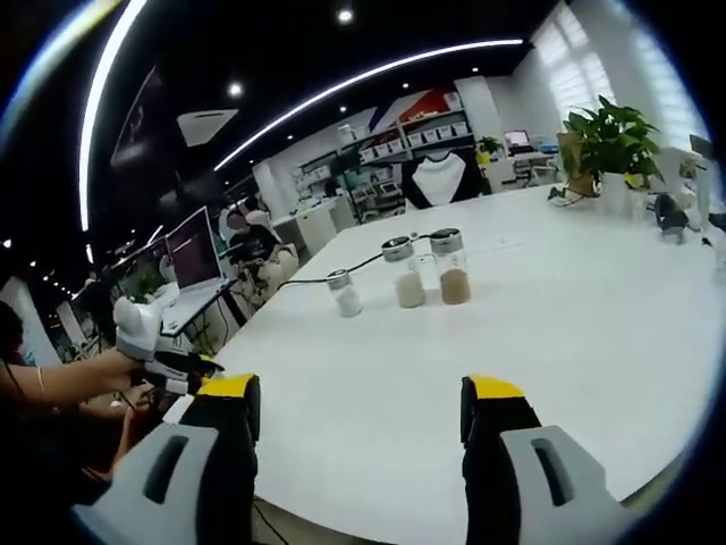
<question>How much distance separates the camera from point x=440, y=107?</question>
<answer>about 398.0 centimeters</answer>
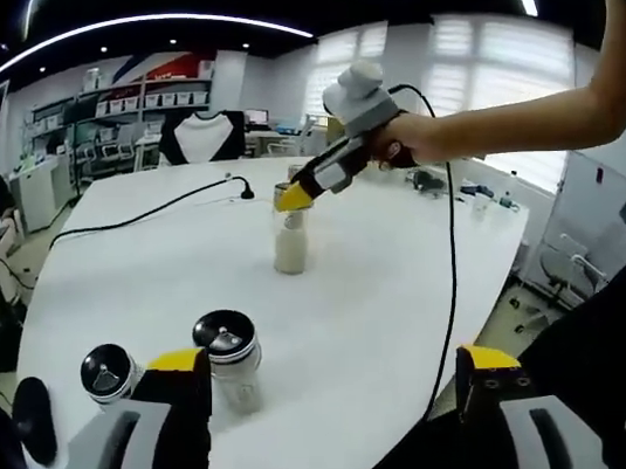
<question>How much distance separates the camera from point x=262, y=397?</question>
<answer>about 18.0 centimeters</answer>
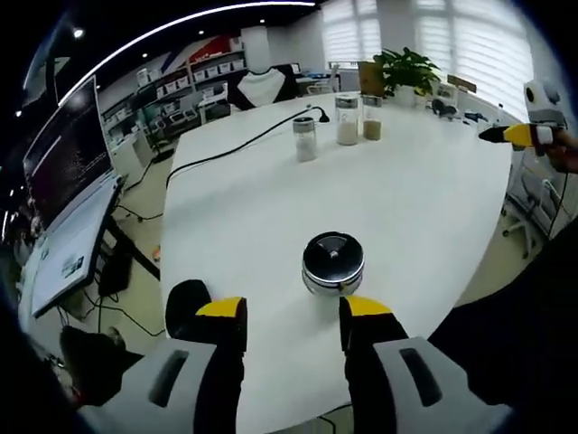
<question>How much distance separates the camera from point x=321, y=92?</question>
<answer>about 227.9 centimeters</answer>
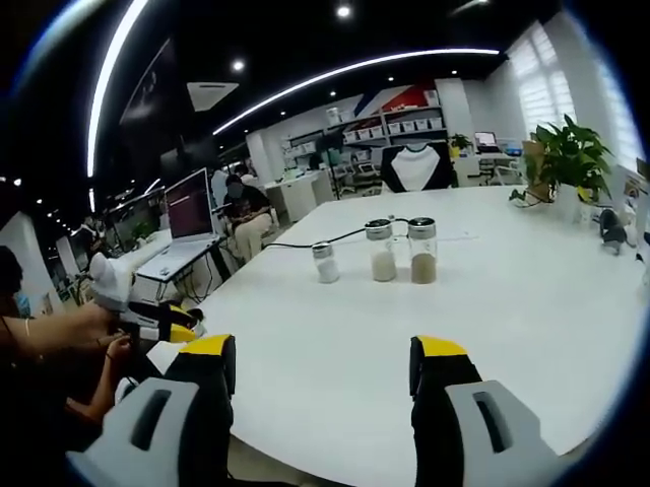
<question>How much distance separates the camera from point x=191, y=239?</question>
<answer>about 72.1 centimeters</answer>
